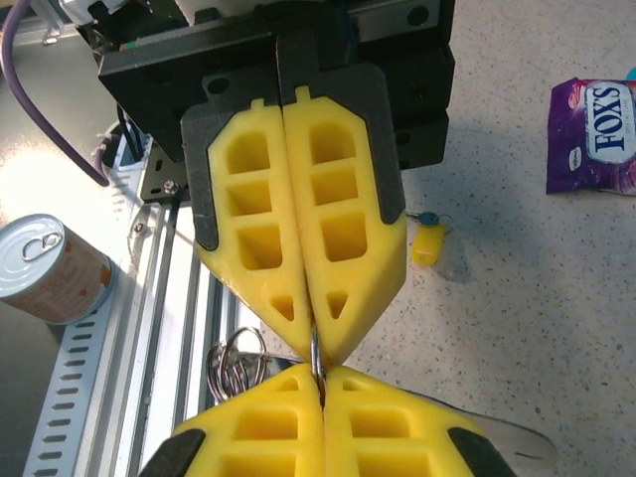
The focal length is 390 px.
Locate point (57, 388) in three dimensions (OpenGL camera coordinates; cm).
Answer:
(-21.0, -11.7, -30.9)

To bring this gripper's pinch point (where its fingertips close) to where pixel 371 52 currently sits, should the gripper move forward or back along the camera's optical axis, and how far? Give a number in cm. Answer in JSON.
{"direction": "forward", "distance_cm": 2.7}

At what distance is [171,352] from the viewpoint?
0.31 metres

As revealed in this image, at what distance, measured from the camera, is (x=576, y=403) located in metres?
0.25

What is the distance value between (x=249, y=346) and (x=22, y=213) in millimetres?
309

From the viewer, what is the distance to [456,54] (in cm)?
44.5

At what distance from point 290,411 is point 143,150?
43.6 centimetres

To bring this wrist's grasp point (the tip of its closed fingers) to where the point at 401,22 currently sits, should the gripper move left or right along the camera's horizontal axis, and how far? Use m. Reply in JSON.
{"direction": "right", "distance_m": 0.023}

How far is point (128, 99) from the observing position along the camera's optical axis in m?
0.11

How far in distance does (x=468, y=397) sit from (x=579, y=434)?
0.223 ft

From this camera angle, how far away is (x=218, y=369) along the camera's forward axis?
0.30 meters

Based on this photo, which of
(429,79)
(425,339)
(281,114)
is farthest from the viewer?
(425,339)

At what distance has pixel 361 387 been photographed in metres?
0.08

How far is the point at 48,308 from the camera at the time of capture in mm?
306

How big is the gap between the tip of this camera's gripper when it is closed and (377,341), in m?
0.21

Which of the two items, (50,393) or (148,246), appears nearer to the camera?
(50,393)

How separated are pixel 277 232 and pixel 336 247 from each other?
15 mm

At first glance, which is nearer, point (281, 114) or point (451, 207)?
point (281, 114)

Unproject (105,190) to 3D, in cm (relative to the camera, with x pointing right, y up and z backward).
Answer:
(-22.9, 5.6, -41.4)

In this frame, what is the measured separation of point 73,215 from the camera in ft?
1.32

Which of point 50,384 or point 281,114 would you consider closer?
point 281,114

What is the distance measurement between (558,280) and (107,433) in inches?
14.09

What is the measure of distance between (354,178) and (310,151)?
1.2 cm

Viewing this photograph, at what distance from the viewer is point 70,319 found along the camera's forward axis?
0.33 m

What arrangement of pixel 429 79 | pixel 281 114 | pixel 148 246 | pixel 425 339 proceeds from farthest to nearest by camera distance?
1. pixel 148 246
2. pixel 425 339
3. pixel 429 79
4. pixel 281 114

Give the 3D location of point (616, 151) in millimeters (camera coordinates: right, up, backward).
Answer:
(242, 74, -313)

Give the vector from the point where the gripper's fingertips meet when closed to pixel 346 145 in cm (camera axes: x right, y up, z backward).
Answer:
(0.5, 5.9, -0.4)
